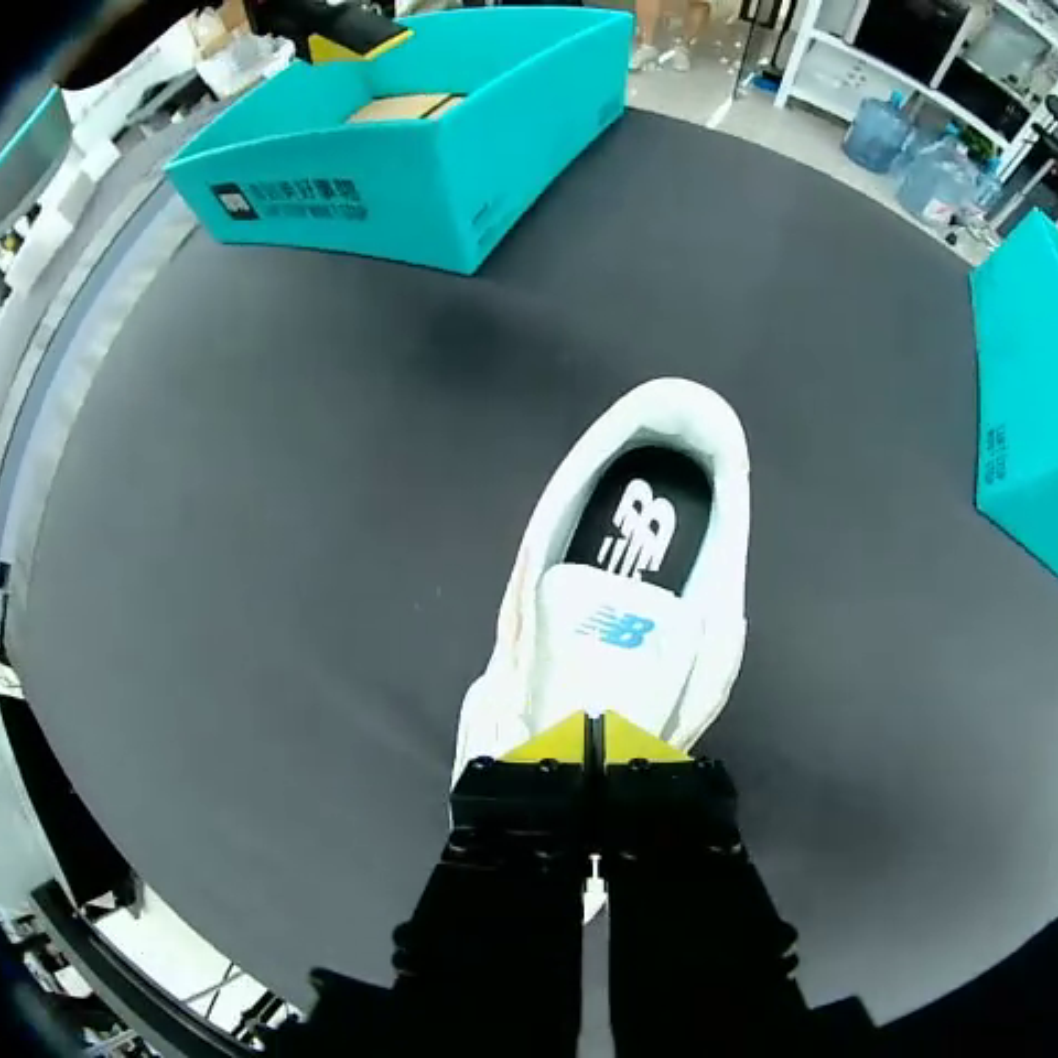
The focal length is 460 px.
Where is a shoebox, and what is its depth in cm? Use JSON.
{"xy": [393, 188], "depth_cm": 20.9}
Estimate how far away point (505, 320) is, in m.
0.28
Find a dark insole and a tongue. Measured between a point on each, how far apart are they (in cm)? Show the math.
Dark insole: pixel (642, 523), depth ≈ 26.1 cm
Tongue: pixel (618, 638), depth ≈ 15.4 cm
Gap in the image plane ≈ 4.7 cm
Depth gap = 26.1 − 15.4 = 10.7 cm
Distance = √(gap in the image plane² + depth gap²) = √(4.7² + 10.7²) = 11.7 cm
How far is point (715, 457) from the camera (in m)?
0.17
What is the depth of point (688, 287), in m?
0.29
